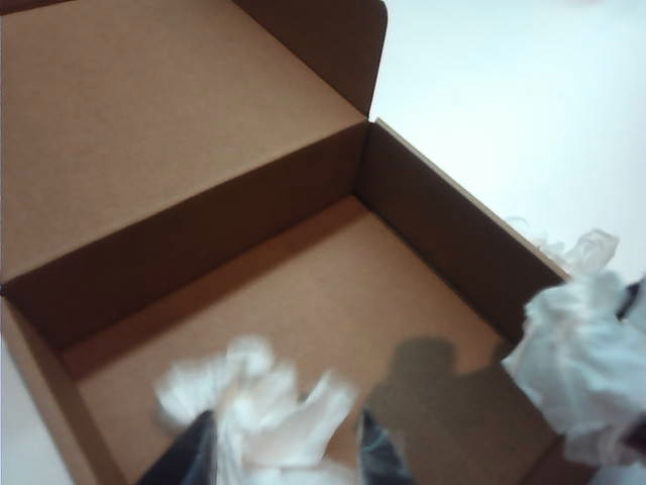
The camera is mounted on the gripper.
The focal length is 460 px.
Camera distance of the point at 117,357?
It's 8.8 in away.
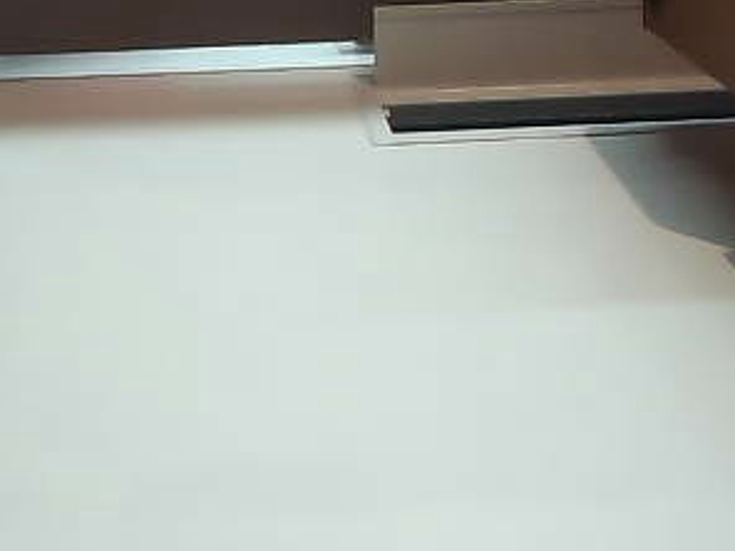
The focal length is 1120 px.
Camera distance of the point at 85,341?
It's 18.5 in away.
